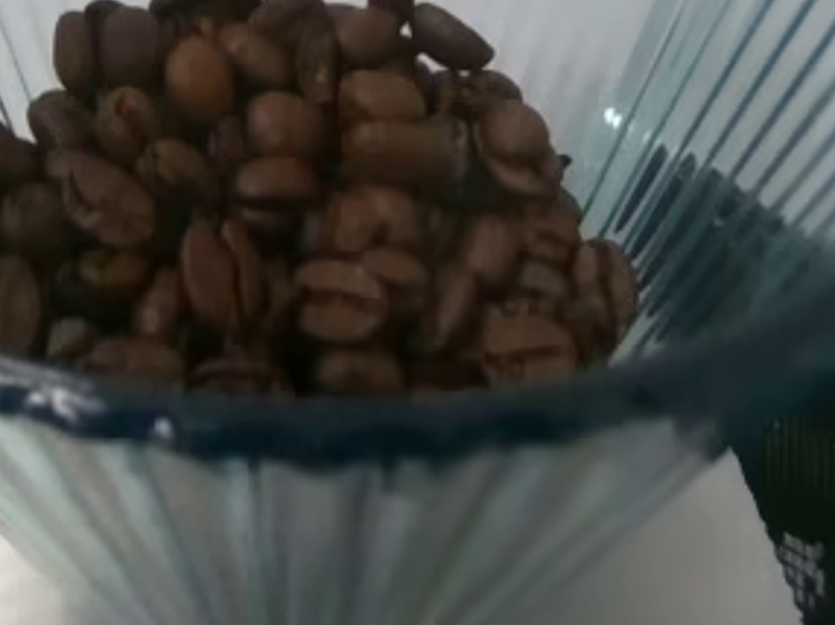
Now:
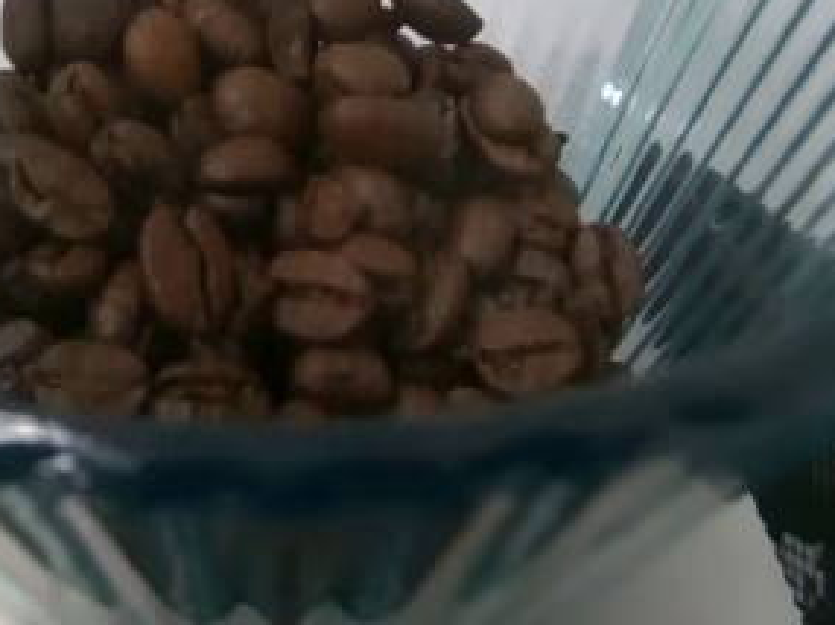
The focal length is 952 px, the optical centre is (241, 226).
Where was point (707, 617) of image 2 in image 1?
[700, 605]
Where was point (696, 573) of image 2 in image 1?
[690, 564]
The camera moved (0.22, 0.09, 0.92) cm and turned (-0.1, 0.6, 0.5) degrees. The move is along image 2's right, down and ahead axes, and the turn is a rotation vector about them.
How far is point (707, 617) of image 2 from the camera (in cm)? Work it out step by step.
In image 1: (700, 605)
Lens distortion: small
Without the rotation = (700, 605) rotated by (0.1, -0.6, -0.5) degrees = (691, 597)
Disparity in y = 597 - 617 = -20 px
Pixels from centre = 597 - 226 = 371 px
Depth = (focal length · move down - pixels from centre · move ahead) / disparity = (952 · 0.09 - 371 · 0.92) / (-20) = (85.68 - 341.32) / (-20) = -255.64 / (-20) = 12.8 cm
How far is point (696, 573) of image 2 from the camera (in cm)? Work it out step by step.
In image 1: (690, 564)
Lens distortion: small
Without the rotation = (690, 564) rotated by (0.1, -0.6, -0.5) degrees = (681, 557)
Disparity in y = 557 - 573 = -16 px
Pixels from centre = 557 - 226 = 331 px
Depth = (focal length · move down - pixels from centre · move ahead) / disparity = (952 · 0.09 - 331 · 0.92) / (-16) = (85.68 - 304.52) / (-16) = -218.84 / (-16) = 13.7 cm
